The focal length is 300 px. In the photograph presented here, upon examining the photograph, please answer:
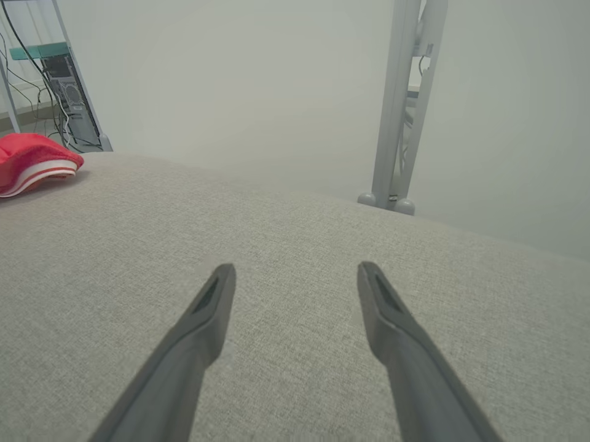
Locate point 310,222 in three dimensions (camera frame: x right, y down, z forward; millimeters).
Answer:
(14, 2, 299)

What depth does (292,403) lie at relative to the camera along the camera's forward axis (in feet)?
0.474

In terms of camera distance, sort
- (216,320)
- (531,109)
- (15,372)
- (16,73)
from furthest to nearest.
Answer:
1. (16,73)
2. (531,109)
3. (15,372)
4. (216,320)

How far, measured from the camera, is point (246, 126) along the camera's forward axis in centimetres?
72.3

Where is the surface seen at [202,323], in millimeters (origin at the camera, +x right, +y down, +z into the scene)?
(-24, 27, 77)

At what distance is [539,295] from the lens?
213 mm

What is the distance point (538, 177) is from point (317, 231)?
0.409 metres

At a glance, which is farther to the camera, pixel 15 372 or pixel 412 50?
pixel 412 50

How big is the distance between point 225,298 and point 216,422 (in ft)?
0.289

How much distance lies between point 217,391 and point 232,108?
671 millimetres

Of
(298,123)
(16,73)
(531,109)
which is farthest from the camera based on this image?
(16,73)

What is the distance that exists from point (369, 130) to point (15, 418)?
580 mm

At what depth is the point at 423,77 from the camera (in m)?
0.497

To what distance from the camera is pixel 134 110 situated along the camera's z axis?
91.4cm

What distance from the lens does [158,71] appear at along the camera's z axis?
0.786 metres

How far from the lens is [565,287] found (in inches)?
8.78

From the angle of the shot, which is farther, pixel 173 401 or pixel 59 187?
pixel 59 187

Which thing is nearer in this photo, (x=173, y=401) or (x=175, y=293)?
(x=173, y=401)

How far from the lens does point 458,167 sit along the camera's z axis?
528mm

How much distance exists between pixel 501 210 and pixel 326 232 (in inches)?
15.84

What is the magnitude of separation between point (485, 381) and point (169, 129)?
0.914 metres

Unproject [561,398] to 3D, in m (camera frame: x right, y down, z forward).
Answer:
(0.136, 0.091, 0.145)

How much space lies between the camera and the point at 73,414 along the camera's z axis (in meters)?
0.143
